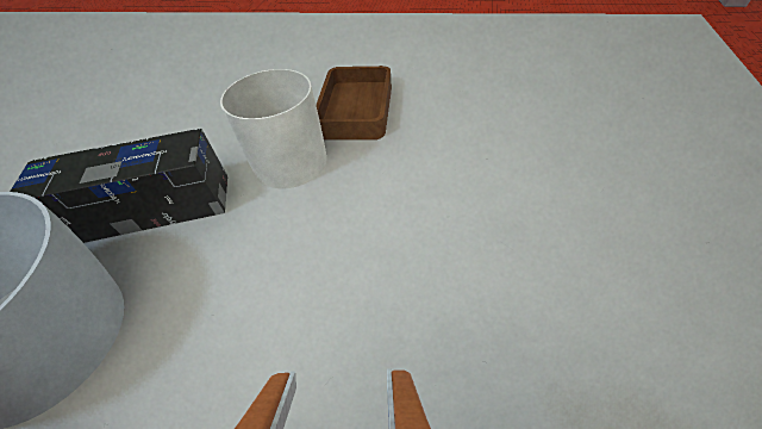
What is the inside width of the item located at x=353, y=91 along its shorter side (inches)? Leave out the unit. 3
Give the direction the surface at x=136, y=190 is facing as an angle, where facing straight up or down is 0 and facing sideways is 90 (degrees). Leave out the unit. 90
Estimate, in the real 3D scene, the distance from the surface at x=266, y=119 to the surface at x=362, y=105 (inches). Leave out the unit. 7
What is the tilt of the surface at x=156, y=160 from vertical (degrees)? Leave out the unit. 90
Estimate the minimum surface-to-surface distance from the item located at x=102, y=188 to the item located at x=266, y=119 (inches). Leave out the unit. 1
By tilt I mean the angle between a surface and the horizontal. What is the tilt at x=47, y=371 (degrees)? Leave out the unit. 82
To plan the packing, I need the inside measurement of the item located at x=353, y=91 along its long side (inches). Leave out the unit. 4
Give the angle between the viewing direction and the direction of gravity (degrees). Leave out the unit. 40
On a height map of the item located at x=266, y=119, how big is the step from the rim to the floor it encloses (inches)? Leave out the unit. 3
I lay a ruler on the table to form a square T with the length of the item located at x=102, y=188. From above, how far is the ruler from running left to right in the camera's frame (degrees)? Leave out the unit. 82
